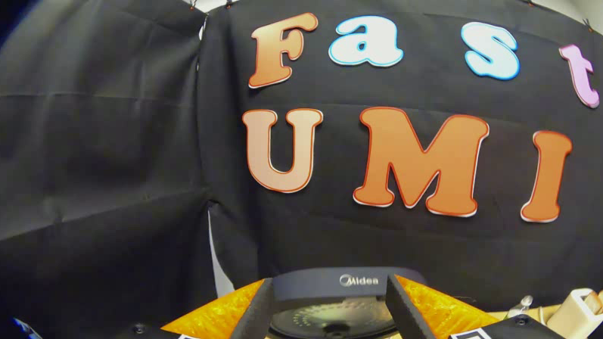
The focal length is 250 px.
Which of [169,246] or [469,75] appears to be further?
[169,246]

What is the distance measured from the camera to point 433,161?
0.57 m

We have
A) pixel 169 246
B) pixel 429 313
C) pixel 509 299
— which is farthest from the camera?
pixel 169 246

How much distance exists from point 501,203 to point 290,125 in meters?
0.69

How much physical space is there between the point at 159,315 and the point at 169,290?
5.83 inches

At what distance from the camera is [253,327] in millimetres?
97

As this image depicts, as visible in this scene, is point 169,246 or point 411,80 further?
point 169,246

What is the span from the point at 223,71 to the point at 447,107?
858mm

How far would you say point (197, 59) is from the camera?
0.94 metres

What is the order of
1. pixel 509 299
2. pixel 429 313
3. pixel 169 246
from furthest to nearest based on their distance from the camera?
pixel 169 246 > pixel 509 299 > pixel 429 313

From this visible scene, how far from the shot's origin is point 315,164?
734 millimetres

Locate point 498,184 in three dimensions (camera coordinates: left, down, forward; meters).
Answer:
(-0.517, 0.037, 0.484)

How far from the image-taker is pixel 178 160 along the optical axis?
0.87 m

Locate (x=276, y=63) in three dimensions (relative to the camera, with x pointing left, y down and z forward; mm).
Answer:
(95, -427, 787)

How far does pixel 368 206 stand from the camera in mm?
663

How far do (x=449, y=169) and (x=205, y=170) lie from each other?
91.4 centimetres

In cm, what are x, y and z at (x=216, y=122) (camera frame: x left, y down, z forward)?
(35.2, -22.0, 94.3)

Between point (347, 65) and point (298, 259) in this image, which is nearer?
point (347, 65)

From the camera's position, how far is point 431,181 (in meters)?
0.57

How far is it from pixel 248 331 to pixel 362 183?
61.1cm

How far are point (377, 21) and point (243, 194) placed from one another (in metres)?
0.89

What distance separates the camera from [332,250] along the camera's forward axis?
28.86 inches

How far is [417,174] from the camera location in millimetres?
587
